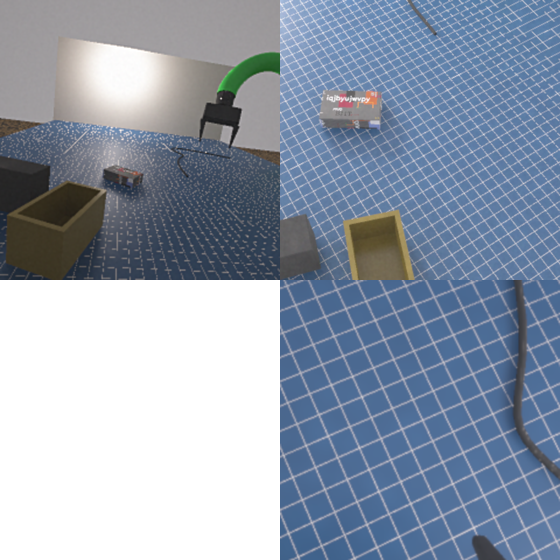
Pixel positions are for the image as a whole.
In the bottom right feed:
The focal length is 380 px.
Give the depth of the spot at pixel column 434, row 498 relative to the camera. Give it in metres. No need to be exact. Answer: ~0.23 metres.
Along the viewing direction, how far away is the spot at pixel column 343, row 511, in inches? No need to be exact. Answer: ~9 inches.
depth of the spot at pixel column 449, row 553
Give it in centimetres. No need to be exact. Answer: ~23 centimetres.
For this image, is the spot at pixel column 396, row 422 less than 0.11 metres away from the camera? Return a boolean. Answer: False
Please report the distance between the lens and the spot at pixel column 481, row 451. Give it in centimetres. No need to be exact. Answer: ~25 centimetres.
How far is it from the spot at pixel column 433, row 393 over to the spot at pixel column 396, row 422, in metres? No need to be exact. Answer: ~0.03 metres.
